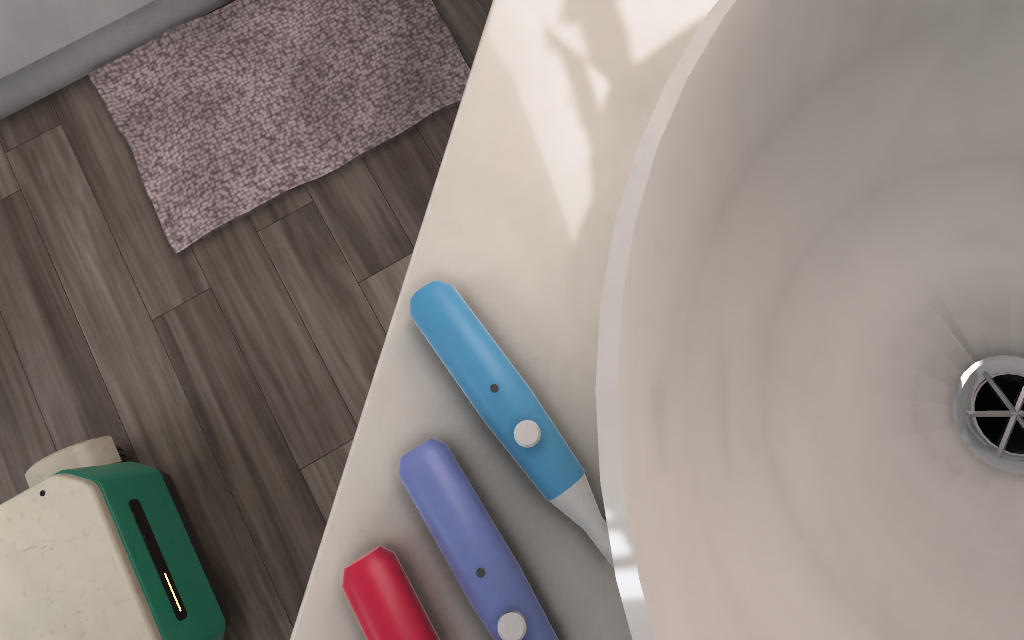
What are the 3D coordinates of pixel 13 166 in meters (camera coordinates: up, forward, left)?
(0.319, 1.079, 1.037)

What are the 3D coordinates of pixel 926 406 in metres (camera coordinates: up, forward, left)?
(-0.040, 0.239, -0.191)

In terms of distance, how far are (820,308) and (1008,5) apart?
140mm

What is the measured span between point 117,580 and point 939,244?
38.33 inches

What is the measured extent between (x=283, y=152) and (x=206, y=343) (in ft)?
1.348

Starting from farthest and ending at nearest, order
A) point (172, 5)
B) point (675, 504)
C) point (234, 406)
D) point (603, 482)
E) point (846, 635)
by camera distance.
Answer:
point (172, 5)
point (234, 406)
point (846, 635)
point (675, 504)
point (603, 482)

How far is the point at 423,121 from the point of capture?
106.8 cm

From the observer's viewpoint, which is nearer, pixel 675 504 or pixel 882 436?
pixel 675 504

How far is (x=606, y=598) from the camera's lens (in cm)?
24.4

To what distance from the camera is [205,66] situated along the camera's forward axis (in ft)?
3.610

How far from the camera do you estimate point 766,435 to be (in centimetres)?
22.7

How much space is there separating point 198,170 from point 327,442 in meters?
0.618

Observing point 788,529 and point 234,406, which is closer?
point 788,529

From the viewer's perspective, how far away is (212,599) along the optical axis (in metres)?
0.835

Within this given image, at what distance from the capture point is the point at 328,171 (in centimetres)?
104.5

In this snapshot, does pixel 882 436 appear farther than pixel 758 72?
Yes

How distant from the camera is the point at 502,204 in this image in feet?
0.917

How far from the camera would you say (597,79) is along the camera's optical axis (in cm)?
29.1

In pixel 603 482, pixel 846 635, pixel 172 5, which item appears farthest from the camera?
pixel 172 5

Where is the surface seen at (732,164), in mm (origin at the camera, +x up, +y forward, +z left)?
(57, 191, -81)

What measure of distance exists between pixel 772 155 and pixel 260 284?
39.62 inches

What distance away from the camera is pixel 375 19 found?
110.8 cm

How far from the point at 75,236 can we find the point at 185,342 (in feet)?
1.088
